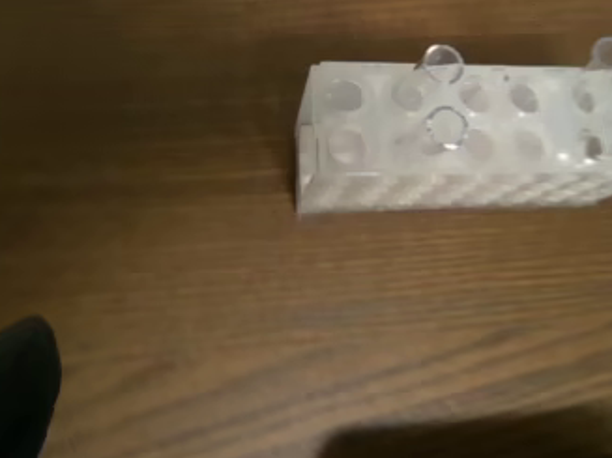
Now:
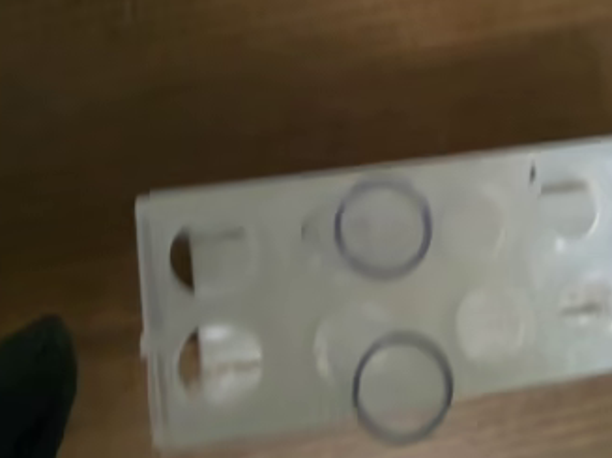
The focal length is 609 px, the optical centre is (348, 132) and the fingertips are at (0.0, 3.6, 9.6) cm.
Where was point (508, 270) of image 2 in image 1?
[493, 124]
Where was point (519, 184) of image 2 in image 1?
[499, 82]
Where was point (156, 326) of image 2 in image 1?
[319, 123]
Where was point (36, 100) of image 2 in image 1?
[200, 37]
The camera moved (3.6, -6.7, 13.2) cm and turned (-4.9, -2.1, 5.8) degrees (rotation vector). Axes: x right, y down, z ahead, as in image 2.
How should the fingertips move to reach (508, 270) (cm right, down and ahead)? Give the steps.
In image 1: (493, 124)
Lens distortion: small
With the camera's turn undone = (493, 124) rotated by (4.9, 2.1, -5.8) degrees = (513, 55)
Disparity in y = 55 − 270 = -215 px
Pixels from centre = 55 − 132 = -77 px
Depth = (focal length × move down − pixels from centre × move ahead) ÷ disparity = (609 × (-6.7) − (-77) × 13.2) ÷ (-215) = (-4080.3 − (-1016.4)) ÷ (-215) = -3063.9 ÷ (-215) = 14.3 cm
Right of the camera = (x − centre x) × depth ÷ focal length = (508 − 348) × 14.3 ÷ 609 = 3.8 cm
Down from the camera = (y − centre y) × depth ÷ focal length = (270 − 132) × 14.3 ÷ 609 = 3.2 cm
From the fingertips = (right, down, depth) − fingertips = (3.8, 3.2, 14.3) − (0.0, 3.6, 9.6) = (3.8, -0.4, 4.7) cm
Between the fingers? no
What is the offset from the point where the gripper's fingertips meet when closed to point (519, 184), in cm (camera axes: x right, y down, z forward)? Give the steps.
In image 1: (499, 82)
Lens distortion: small
With the camera's turn undone = (499, 82) rotated by (4.9, 2.1, -5.8) degrees = (516, 12)
Disparity in y = 12 − 184 = -172 px
Pixels from centre = 12 − 132 = -120 px
Depth = (focal length × move down − pixels from centre × move ahead) ÷ disparity = (609 × (-6.7) − (-120) × 13.2) ÷ (-172) = (-4080.3 − (-1584)) ÷ (-172) = -2496.3 ÷ (-172) = 14.5 cm
Right of the camera = (x − centre x) × depth ÷ focal length = (519 − 348) × 14.5 ÷ 609 = 4.1 cm
Down from the camera = (y − centre y) × depth ÷ focal length = (184 − 132) × 14.5 ÷ 609 = 1.2 cm
From the fingertips = (right, down, depth) − fingertips = (4.1, 1.2, 14.5) − (0.0, 3.6, 9.6) = (4.1, -2.4, 4.9) cm
Between the fingers? no
